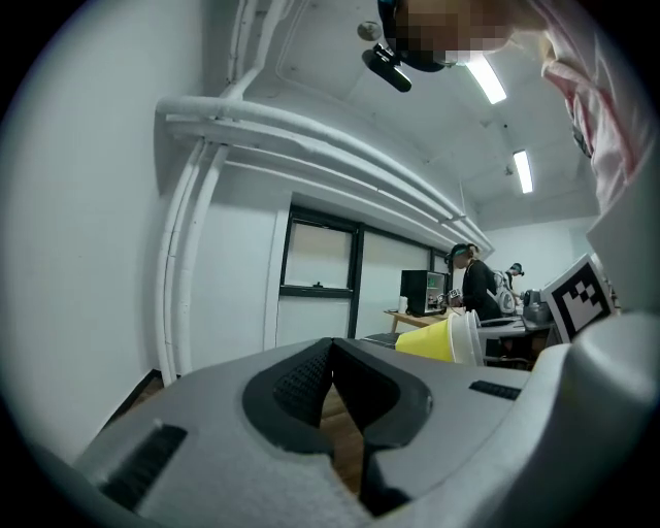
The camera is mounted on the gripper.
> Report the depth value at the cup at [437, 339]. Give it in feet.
0.4
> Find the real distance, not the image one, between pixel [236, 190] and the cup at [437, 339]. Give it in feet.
4.8
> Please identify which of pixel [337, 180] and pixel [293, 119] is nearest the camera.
pixel [293, 119]
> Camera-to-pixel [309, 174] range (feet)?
4.5
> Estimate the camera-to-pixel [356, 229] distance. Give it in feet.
6.1
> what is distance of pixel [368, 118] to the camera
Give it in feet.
5.4
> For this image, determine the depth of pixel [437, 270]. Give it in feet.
8.9
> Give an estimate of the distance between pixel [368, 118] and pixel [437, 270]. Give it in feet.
9.4
